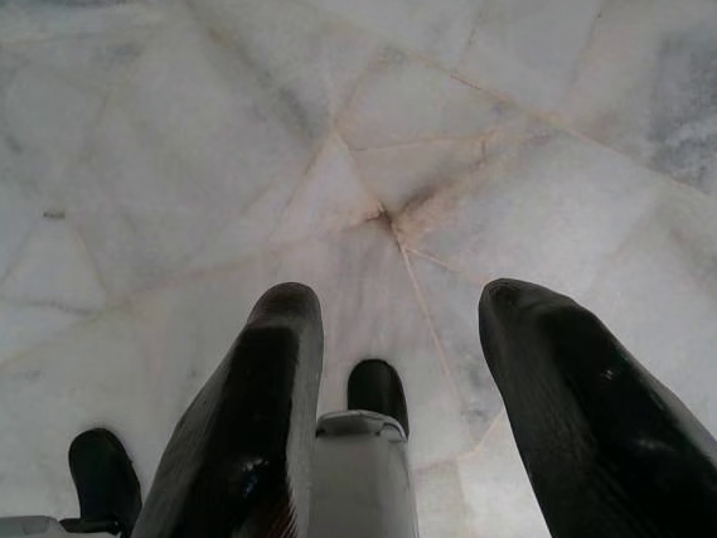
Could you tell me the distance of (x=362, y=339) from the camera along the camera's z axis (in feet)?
2.11

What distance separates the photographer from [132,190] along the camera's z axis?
27.02 inches

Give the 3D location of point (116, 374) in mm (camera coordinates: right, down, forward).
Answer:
(-316, 138, 656)

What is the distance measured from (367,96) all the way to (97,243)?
16.40 inches

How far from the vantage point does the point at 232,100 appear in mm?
695

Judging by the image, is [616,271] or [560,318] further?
[616,271]

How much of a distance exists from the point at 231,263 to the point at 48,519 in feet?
1.10

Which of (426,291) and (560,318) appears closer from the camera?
(560,318)

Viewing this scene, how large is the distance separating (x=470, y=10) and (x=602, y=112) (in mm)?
224

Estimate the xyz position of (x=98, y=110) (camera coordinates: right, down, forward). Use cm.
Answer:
(-36.8, -22.5, 70.6)

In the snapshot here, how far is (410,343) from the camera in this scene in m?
0.64

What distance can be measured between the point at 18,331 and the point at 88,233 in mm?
160

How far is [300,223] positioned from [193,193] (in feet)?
0.50

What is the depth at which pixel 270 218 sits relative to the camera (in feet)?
2.20

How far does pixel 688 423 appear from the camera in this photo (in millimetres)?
63

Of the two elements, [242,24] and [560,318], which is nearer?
[560,318]

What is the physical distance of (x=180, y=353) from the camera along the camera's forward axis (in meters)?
0.66

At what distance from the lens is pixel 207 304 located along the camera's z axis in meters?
0.66

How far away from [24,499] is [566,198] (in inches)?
31.20

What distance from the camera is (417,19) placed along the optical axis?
2.271 ft

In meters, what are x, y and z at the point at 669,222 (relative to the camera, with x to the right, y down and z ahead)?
(0.390, -0.059, 0.641)
